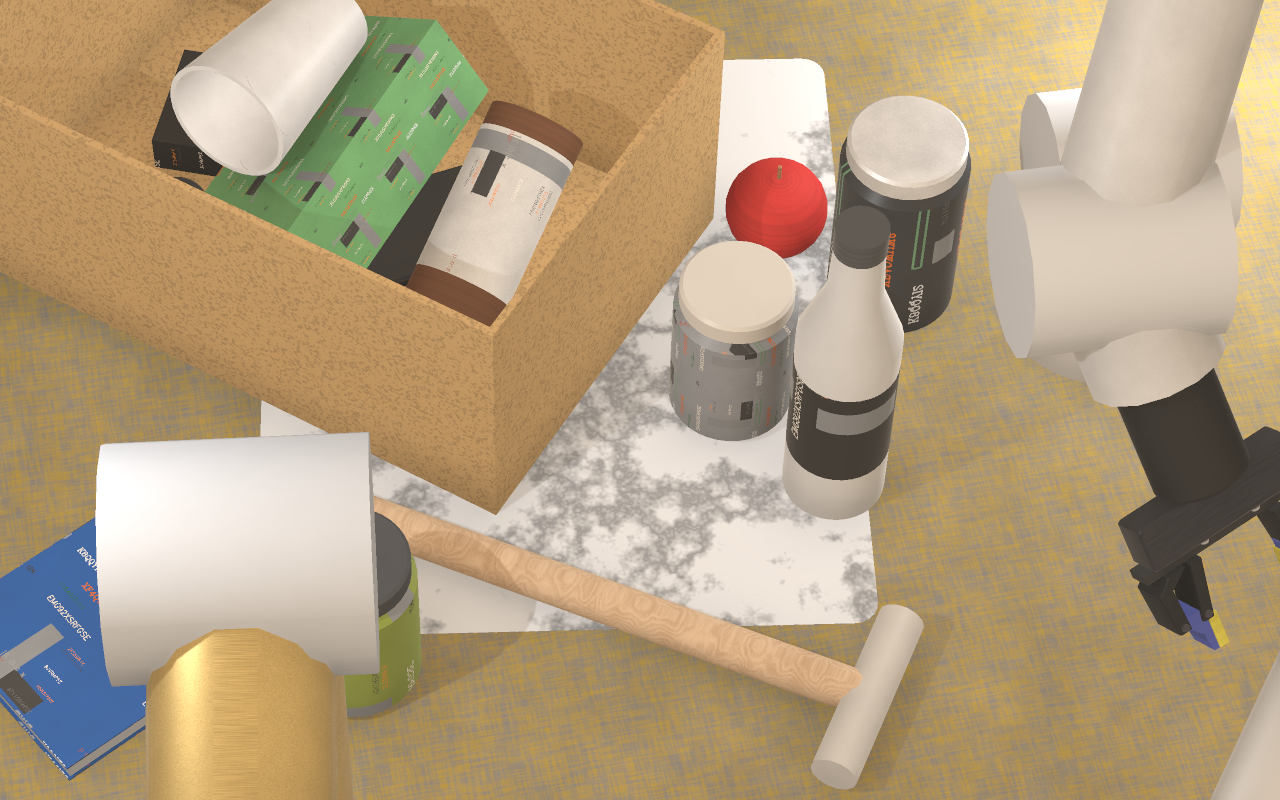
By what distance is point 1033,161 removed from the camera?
200.5 centimetres

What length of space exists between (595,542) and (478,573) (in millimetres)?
76

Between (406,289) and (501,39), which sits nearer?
(406,289)

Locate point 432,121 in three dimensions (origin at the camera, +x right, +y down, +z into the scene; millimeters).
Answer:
(-123, -165, 2038)

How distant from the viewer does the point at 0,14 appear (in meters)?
2.012

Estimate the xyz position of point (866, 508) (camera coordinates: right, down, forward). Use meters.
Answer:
(0.132, 0.063, 2.004)

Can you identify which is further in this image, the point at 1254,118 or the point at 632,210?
the point at 1254,118

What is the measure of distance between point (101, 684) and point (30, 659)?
0.144ft

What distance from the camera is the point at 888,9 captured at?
7.365ft

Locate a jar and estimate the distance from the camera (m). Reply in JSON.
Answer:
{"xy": [733, 341], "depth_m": 1.955}

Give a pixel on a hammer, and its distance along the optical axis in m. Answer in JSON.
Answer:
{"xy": [694, 633], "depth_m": 1.925}

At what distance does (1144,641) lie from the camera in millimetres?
1957

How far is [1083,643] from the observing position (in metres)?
1.956

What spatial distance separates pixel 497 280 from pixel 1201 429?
44.9 cm

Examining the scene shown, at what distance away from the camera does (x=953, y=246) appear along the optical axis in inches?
80.22

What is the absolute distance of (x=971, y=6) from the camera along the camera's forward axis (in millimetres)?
2248

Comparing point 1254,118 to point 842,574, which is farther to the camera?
point 1254,118

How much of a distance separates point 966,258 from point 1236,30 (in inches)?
16.98

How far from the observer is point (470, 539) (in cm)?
195.8
